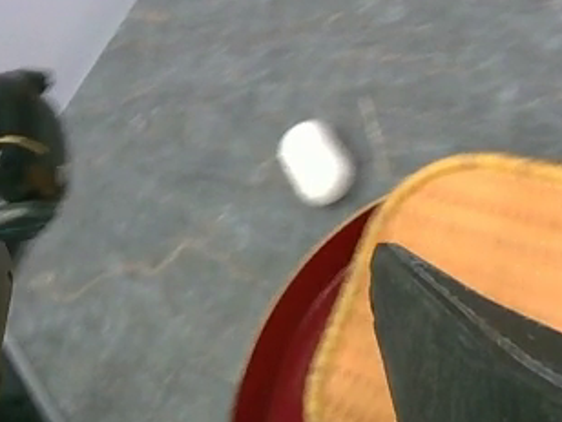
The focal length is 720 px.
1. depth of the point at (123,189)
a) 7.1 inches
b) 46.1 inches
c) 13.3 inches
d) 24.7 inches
d
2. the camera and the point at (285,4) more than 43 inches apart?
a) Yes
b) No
b
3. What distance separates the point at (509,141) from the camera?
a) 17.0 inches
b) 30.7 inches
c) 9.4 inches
a
